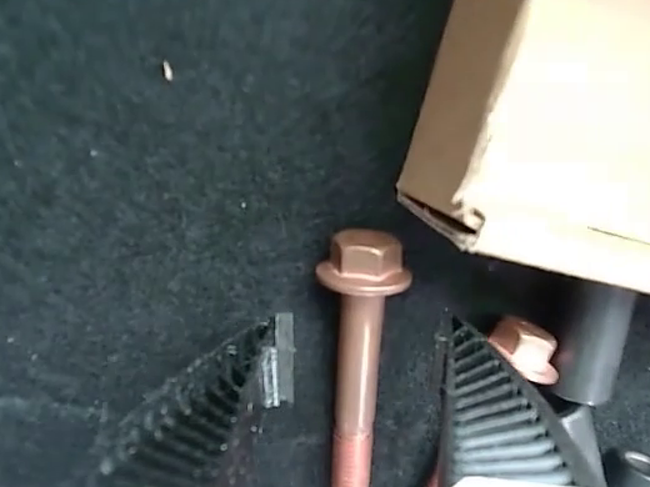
(1) Work out how far the outermost bolt located at [356, 423] is from the camera's viewpoint. Round it. Use a full sentence.
Solution: The z-distance from the camera to the outermost bolt located at [356, 423] is 13 cm.
(2) The neighbour bolt located at [523, 346] is how far from the camera? Round it. Use a full sentence.
Solution: In this image, the depth of the neighbour bolt located at [523, 346] is roughly 12 cm.
(3) Is the distance from the camera to the spot at pixel [106, 452] smaller than the distance from the camera to the spot at pixel [406, 422]? Answer yes or no.
Solution: Yes.
(4) What distance is there between the outermost bolt located at [356, 423] and the neighbour bolt located at [523, 346]? Round it. Use a full sentence.
Solution: The segment joining the outermost bolt located at [356, 423] and the neighbour bolt located at [523, 346] has a length of 4 cm.
(5) How far off is the spot at pixel [160, 241] from whoever took this picture? Round it. Use a full sentence.
Solution: In this image, the depth of the spot at pixel [160, 241] is roughly 12 cm.
(6) Say the depth of the spot at pixel [155, 142]. Round it. Use a full sentence.
Solution: Measured from the camera, the spot at pixel [155, 142] is 11 cm away.
(7) Can you tell how far the spot at pixel [414, 79] is from the camera? Round it. Use a full sentence.
Solution: In this image, the depth of the spot at pixel [414, 79] is roughly 12 cm.
